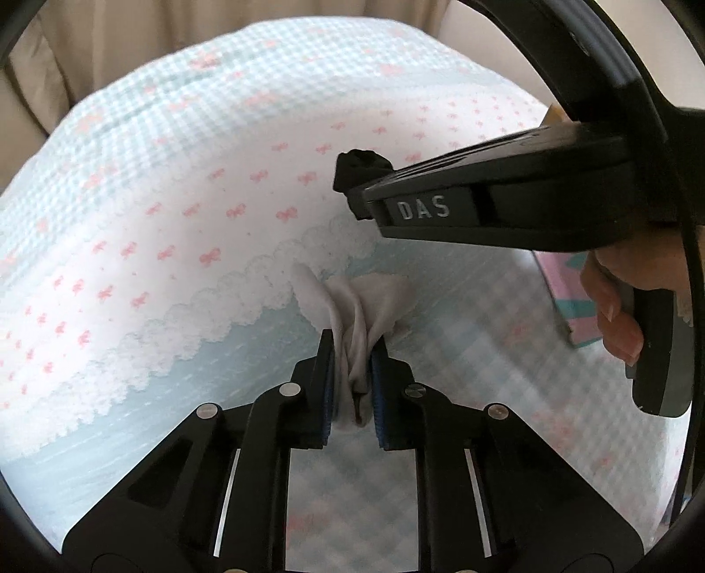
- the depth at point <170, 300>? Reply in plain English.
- Measured from the camera, point <170, 300> is 5.8 inches away.
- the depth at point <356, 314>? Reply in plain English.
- Measured from the camera, point <356, 314> is 4.5 inches away.
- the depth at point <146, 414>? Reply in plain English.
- Measured from the camera, point <146, 414> is 4.3 inches away.
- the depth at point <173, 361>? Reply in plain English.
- Measured from the camera, point <173, 361> is 5.1 inches away.
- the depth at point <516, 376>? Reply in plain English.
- Measured from the camera, point <516, 376> is 5.8 inches away.
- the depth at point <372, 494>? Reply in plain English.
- Measured from the camera, point <372, 494> is 4.2 inches away.
